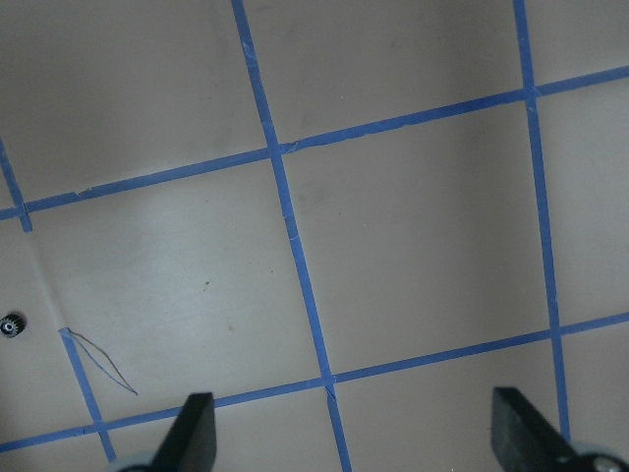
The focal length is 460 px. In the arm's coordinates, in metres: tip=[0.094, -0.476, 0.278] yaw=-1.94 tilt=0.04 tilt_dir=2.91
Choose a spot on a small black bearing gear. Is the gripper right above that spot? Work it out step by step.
Small black bearing gear: pixel (14, 324)
Where the gripper would land: (327, 250)
Gap right in the picture: about -0.312 m
Gap up in the picture: about -0.067 m
Picture right, in the arm's axes = (cos(yaw), sin(yaw)) = (cos(-1.94), sin(-1.94)) = (-0.361, -0.933)
Picture up, in the arm's axes = (-sin(yaw), cos(yaw)) = (0.933, -0.361)
Move = gap right * picture right + gap up * picture up = -0.312 * (-0.361, -0.933) + (-0.067) * (0.933, -0.361) = (0.050, 0.315) m
New position = tip + move = (0.094, -0.476) + (0.050, 0.315) = (0.144, -0.161) m
Length of the move = sqrt(0.050^2 + 0.315^2) = 0.319 m
Lined up (within 0.02 m)? 0.319 >= 0.02, so no
